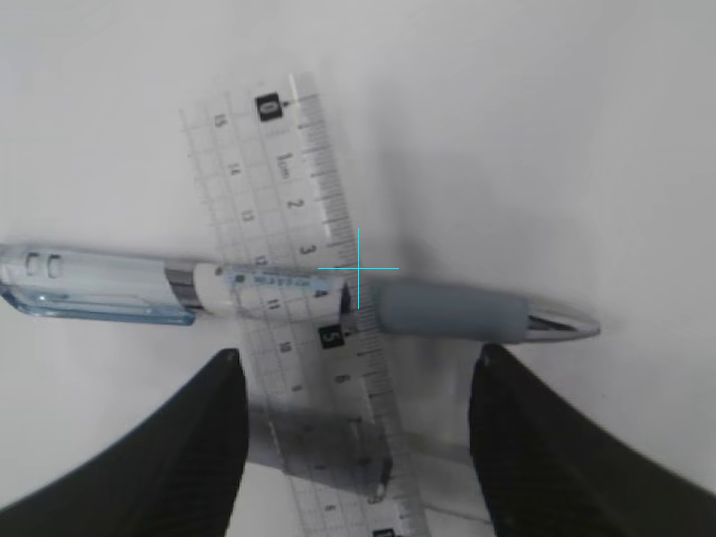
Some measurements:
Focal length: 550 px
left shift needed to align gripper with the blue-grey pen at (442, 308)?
No
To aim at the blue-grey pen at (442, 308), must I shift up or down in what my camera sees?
Up
